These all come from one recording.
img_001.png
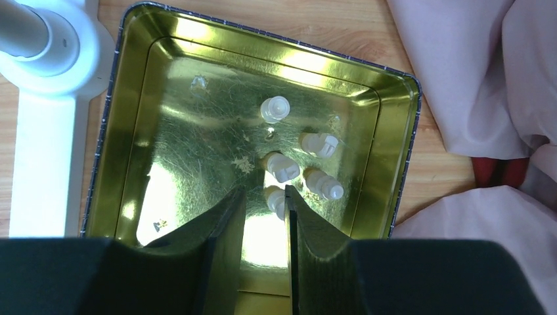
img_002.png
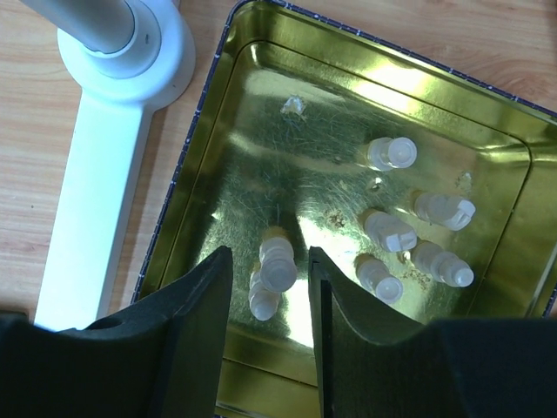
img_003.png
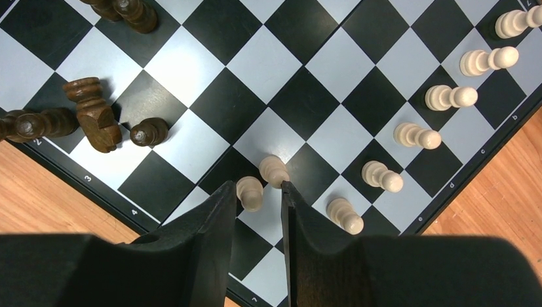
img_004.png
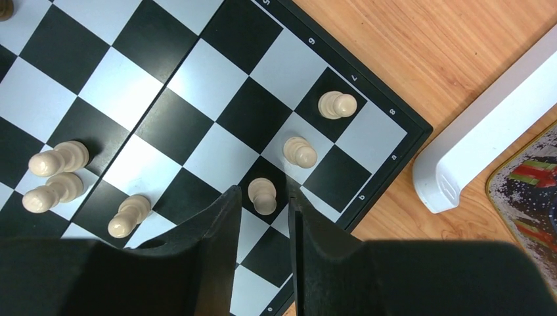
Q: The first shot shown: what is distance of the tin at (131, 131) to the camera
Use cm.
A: ~18.0 cm.
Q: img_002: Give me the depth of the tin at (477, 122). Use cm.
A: ~19.5 cm.
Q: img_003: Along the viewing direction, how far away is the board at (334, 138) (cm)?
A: ~17.5 cm.
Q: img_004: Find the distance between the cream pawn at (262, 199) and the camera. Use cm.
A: ~14.3 cm.
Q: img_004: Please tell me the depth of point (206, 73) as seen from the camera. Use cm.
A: ~15.2 cm.
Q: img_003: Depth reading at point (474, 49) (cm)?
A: ~18.0 cm.
